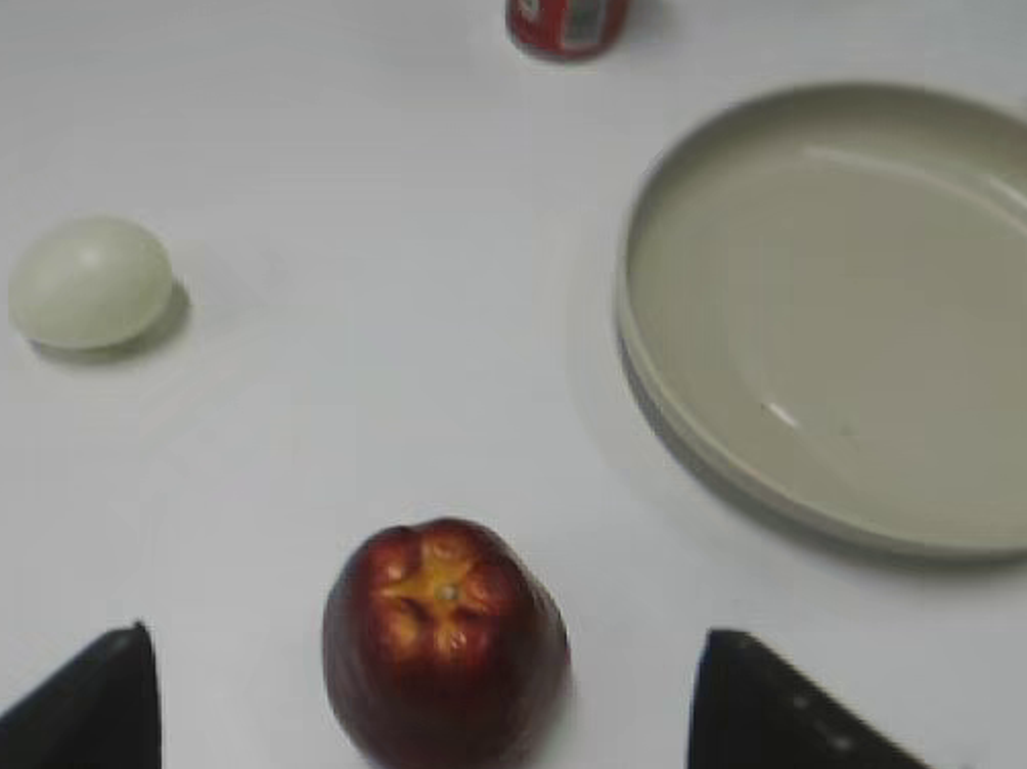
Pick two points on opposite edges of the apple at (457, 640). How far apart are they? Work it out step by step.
Real size: about 6.7 cm
Opposite edges: (348, 734), (531, 577)
Size in the image = sqrt((531 - 348)^2 + (734 - 577)^2) = 241 px
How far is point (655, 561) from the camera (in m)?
0.329
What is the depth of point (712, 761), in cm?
11.1
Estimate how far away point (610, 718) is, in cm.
30.7
